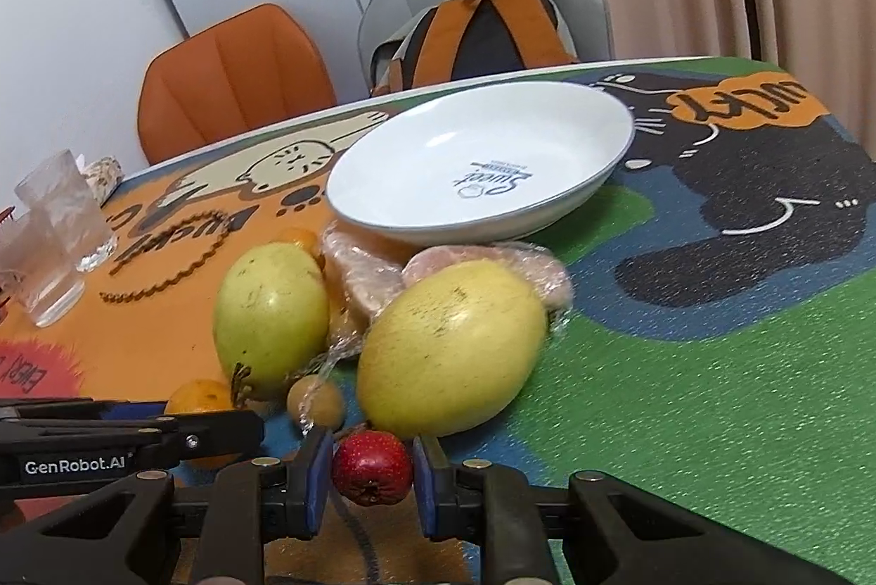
### Hey, how wide's the yellow-green fruit at (448,355) (metres)?
0.077

### From this vantage point, how far off is the yellow-green fruit at (448,355) (metres)?
0.178

